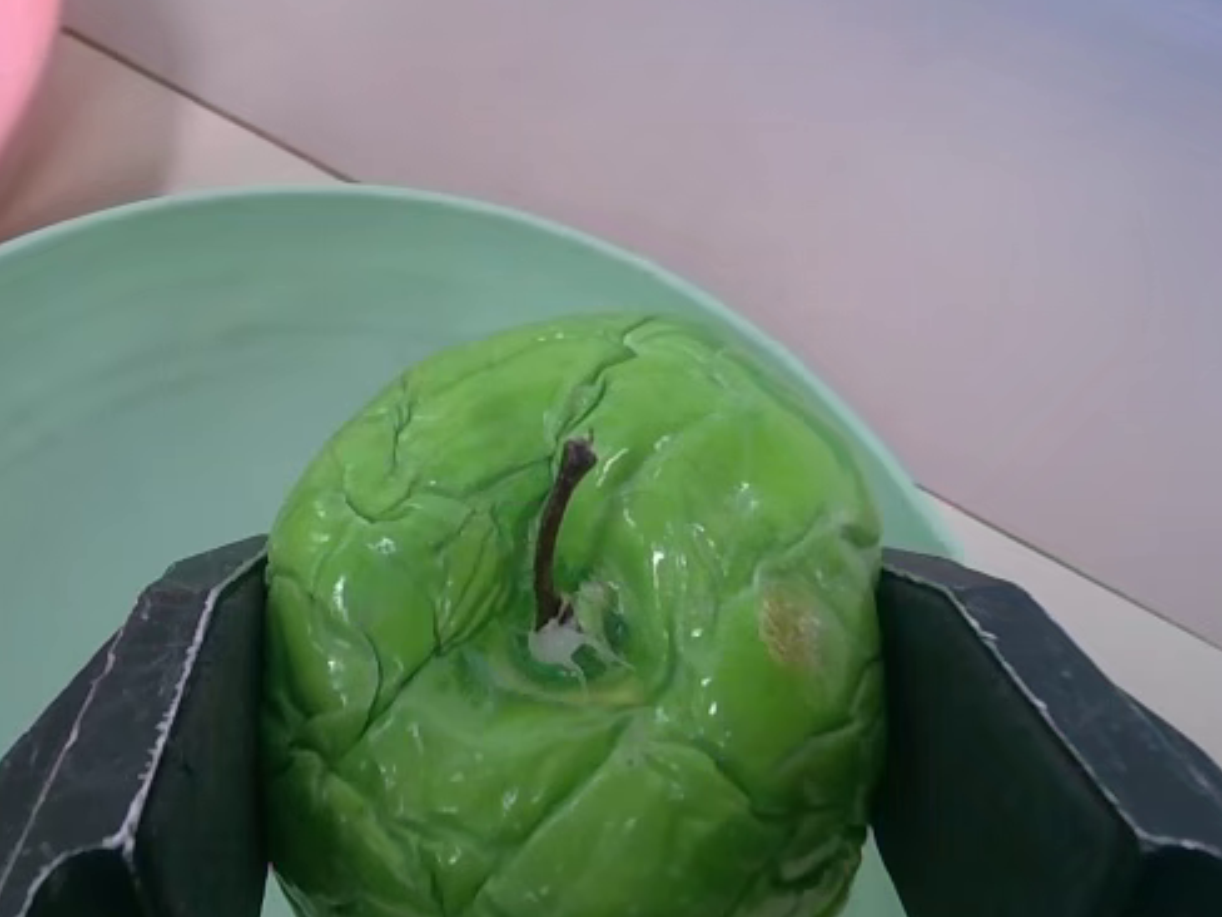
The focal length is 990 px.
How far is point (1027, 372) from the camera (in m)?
0.19
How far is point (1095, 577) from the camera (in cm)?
16.9
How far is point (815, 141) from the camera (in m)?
0.21
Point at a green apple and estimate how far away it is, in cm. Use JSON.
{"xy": [574, 705], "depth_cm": 7.5}
